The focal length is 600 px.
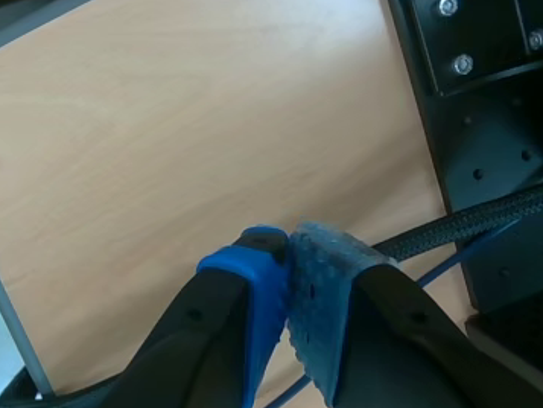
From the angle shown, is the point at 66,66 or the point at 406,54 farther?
the point at 406,54

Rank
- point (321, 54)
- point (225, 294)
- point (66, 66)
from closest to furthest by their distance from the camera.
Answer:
point (225, 294) < point (66, 66) < point (321, 54)

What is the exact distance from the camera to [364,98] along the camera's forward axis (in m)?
0.32

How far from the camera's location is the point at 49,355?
0.30 m

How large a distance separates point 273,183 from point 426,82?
94mm

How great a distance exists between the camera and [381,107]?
0.32 metres

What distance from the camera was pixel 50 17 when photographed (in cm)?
27.5

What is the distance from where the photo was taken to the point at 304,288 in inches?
4.83

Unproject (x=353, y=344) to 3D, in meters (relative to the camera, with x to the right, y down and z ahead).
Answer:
(0.014, 0.025, 0.105)

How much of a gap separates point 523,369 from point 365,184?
121mm

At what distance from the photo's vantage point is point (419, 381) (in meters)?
0.08

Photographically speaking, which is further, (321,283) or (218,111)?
(218,111)

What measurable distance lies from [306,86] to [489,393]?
0.25 metres

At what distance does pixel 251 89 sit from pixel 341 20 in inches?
2.26

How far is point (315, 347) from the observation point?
119 mm

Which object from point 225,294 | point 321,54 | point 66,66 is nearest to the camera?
point 225,294

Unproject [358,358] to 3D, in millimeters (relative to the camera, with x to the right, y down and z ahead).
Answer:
(15, 27, 104)

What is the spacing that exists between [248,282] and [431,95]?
0.24 meters

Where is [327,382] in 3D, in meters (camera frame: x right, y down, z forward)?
(0.011, 0.034, 0.114)

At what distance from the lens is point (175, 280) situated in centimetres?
30.8

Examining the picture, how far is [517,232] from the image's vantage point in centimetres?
34.0

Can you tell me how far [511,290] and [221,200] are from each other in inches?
6.86
